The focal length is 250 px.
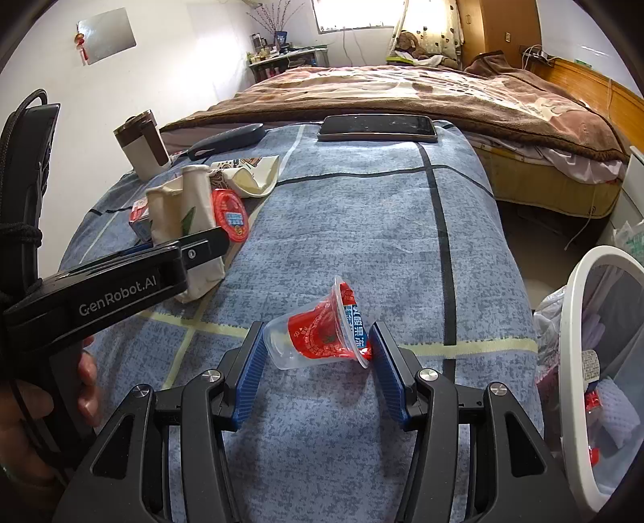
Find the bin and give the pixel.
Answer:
(580, 362)

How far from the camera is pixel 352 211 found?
0.615ft

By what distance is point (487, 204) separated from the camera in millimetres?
170

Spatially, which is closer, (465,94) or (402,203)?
(402,203)

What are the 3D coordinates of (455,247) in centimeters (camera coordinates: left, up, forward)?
(-9.1, 1.3, 14.2)

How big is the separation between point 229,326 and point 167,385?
58mm

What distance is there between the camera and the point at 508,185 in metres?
0.510

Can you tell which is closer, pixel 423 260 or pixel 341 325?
pixel 341 325

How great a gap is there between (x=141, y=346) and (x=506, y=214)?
114.7 centimetres

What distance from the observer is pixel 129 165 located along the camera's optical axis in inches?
41.74

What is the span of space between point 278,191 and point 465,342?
202mm

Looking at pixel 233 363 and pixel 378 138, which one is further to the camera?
pixel 378 138

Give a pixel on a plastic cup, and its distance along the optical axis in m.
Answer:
(322, 330), 0.103 m

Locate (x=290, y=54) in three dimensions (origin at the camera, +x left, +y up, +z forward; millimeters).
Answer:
(233, 2022, 1714)

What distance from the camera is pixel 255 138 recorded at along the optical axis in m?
0.333

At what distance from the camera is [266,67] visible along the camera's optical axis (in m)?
1.889

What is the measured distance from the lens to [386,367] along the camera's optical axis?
0.086m

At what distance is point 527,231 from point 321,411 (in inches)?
42.11

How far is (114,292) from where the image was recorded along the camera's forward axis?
0.217 feet
